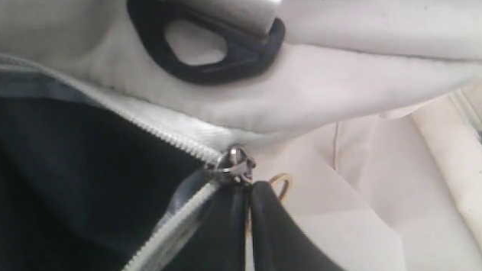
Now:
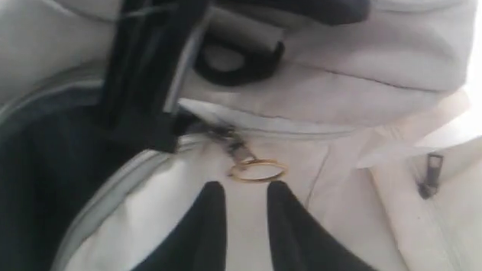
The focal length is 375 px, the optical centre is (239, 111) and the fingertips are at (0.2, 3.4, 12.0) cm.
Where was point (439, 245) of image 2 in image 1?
out of view
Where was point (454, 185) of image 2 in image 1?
out of view
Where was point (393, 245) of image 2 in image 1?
[452, 205]
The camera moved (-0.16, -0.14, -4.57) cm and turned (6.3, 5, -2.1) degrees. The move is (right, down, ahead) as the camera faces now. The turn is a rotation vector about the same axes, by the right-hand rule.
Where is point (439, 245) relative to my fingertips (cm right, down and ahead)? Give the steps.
Match in image 1: out of view, so can't triangulate
Depth by eye: about 28.1 cm
Right of the camera: about 14.8 cm
Down from the camera: about 9.9 cm
From the fingertips = (right, down, depth) - fingertips = (14.8, 9.9, 28.1) - (0.2, 3.4, 12.0) = (14.6, 6.5, 16.1) cm
Is that point where the fingertips would close? no
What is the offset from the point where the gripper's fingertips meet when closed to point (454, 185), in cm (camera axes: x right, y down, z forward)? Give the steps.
Match in image 1: out of view, so can't triangulate
Depth by eye: about 29.0 cm
Right of the camera: about 16.4 cm
Down from the camera: about 5.7 cm
From the fingertips = (right, down, depth) - fingertips = (16.4, 5.7, 29.0) - (0.2, 3.4, 12.0) = (16.2, 2.3, 17.0) cm
Is that point where the fingertips would close? no
